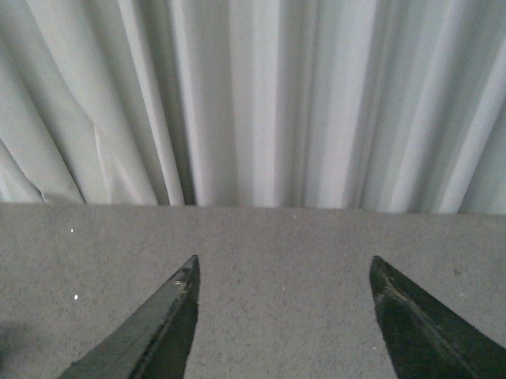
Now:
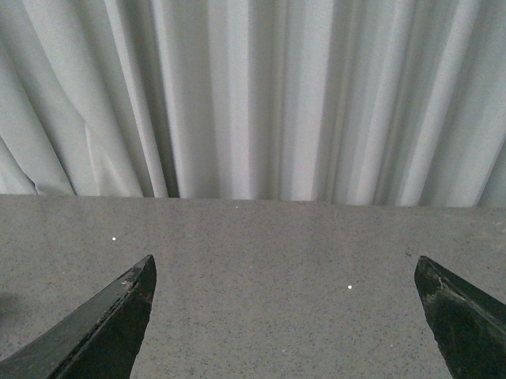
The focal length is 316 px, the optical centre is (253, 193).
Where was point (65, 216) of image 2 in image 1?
[74, 228]
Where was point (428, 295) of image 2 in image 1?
on the gripper
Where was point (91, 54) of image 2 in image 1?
[100, 49]
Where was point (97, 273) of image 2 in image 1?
[114, 297]
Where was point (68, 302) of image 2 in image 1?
[83, 332]
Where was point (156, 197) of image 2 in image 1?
[173, 205]
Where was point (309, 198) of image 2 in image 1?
[339, 206]
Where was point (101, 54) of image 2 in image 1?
[111, 49]
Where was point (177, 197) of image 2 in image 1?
[194, 204]
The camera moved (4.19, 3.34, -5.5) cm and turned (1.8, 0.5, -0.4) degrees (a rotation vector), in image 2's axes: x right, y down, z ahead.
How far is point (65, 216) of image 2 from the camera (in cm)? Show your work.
Match in image 1: (74, 228)
Lens distortion: small
Corrected for the turn = (74, 228) rotated by (-1.8, -0.5, 0.4) degrees = (69, 237)
Disparity in y = 237 - 216 = 21 px
Pixels from centre = 237 - 193 = 44 px
Depth = (focal length · move down - pixels from centre · move ahead) / disparity = (316 · 3.34 - 44 · (-5.5)) / 21 = (1055.44 - (-242)) / 21 = 1297.44 / 21 = 61.8 cm
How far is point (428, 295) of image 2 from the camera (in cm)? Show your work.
Match in image 1: it moves with the camera, so can't triangulate
Estimated depth ≈ 9.2 cm
